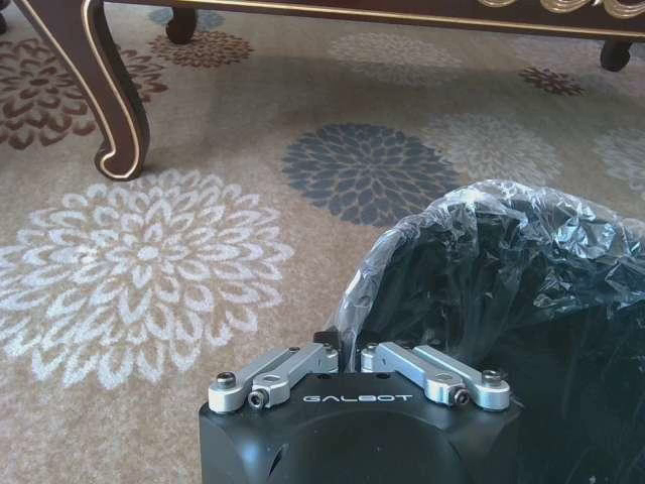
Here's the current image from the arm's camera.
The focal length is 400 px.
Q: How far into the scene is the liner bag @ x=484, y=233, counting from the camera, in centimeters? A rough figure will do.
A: 23 cm
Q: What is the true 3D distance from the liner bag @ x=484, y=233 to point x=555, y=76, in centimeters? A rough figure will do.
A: 146 cm
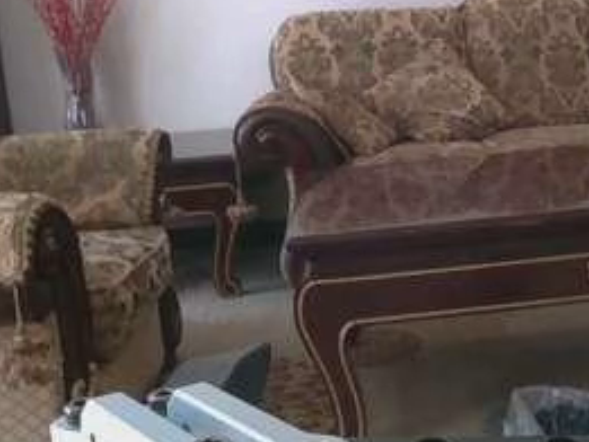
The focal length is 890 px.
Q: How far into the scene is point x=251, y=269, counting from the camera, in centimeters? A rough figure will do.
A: 352 cm
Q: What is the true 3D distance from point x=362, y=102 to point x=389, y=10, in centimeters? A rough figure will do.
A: 47 cm
